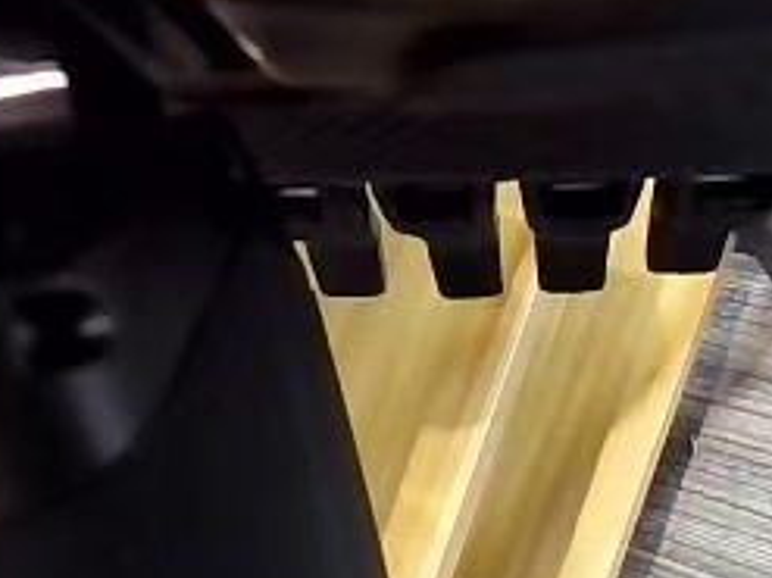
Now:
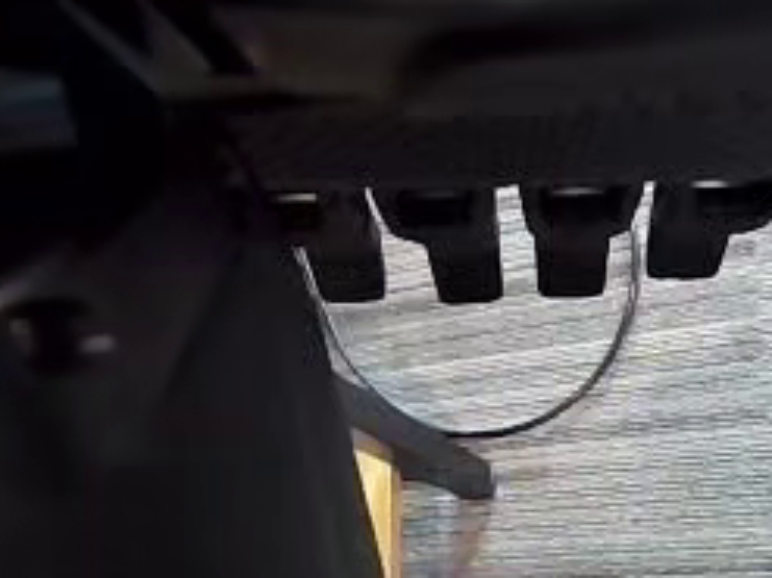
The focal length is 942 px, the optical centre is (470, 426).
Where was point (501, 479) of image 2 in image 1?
out of view
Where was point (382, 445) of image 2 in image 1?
hidden
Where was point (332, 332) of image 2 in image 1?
hidden
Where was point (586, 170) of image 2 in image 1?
on the gripper
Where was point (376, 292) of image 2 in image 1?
on the gripper
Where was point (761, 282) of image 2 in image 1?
out of view
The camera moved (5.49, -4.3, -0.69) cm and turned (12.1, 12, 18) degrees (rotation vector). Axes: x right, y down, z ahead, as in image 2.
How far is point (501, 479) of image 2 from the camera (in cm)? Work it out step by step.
In image 1: out of view, so can't triangulate
Depth ~ 63.1 cm
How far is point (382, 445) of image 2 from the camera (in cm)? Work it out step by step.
In image 1: hidden, so can't triangulate
Depth ~ 52.0 cm
